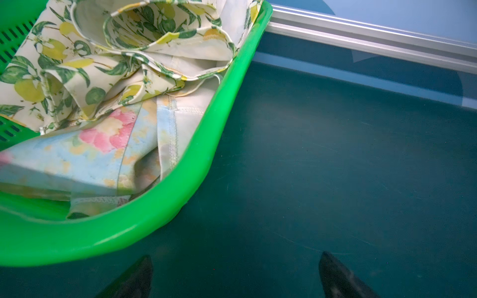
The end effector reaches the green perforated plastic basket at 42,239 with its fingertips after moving 7 cm to the left, 4 cm up and 2 cm back.
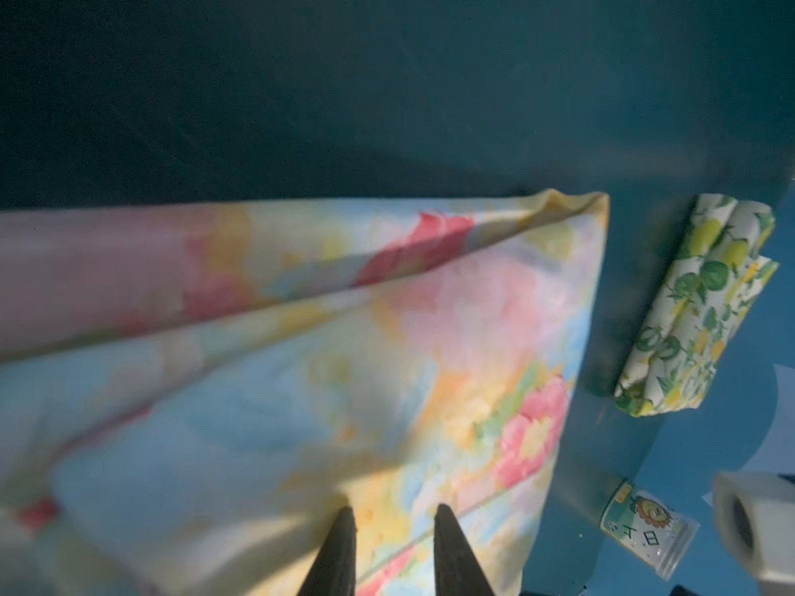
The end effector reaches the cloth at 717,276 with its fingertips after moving 25 cm to the right, 0 cm up and 18 cm forward.
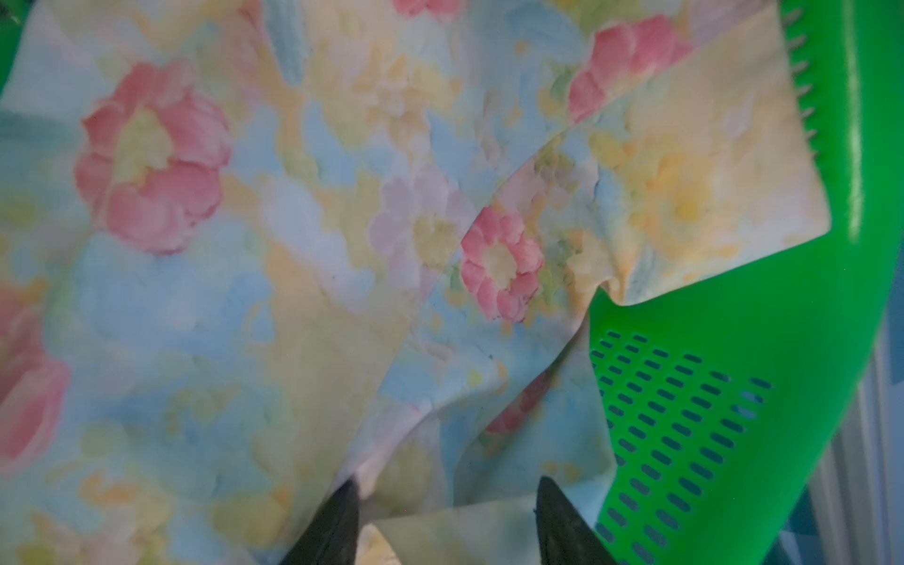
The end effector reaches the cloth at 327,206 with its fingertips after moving 4 cm to the left, 7 cm up and 4 cm forward.
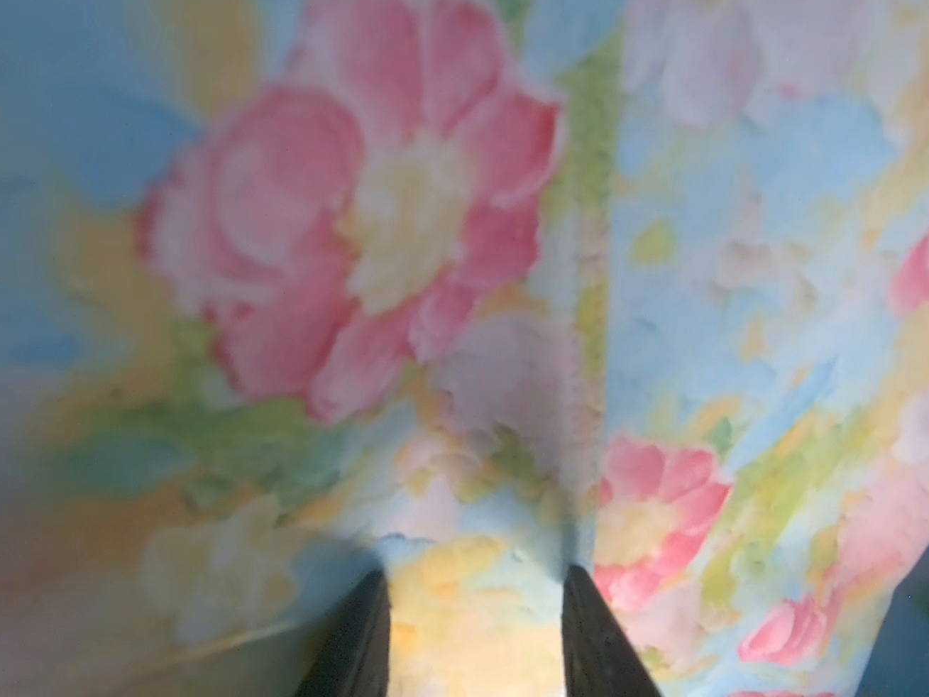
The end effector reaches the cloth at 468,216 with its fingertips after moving 0 cm to the left, 7 cm up and 0 cm forward.
